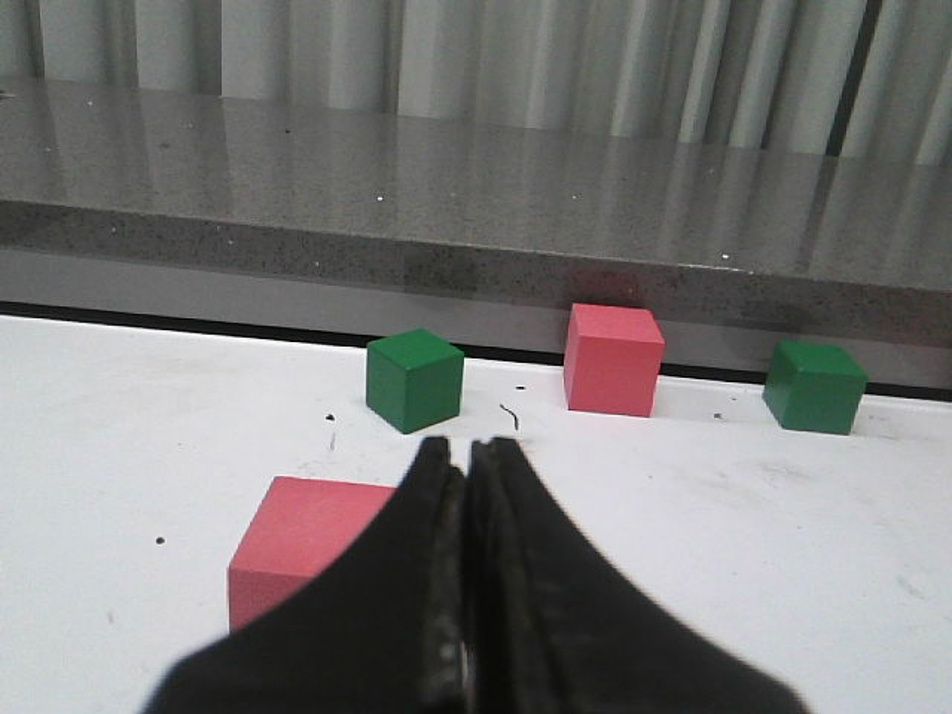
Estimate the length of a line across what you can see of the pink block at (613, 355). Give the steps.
Actual span ≈ 8.1 cm
Endpoints: (608, 413), (619, 306)
Span in the image = √((619 − 608)² + (413 − 306)²) = 108 px
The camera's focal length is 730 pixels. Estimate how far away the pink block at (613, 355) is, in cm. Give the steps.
Distance = focal length × actual span ÷ span in the image = 730 × 8.1 ÷ 108 = 54.8 cm
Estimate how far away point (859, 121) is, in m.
1.119
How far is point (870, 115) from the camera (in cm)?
111.6
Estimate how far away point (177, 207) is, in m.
0.581
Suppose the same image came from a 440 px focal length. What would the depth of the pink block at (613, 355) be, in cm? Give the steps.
Distance = focal length × actual span ÷ span in the image = 440 × 8.1 ÷ 108 = 33.0 cm
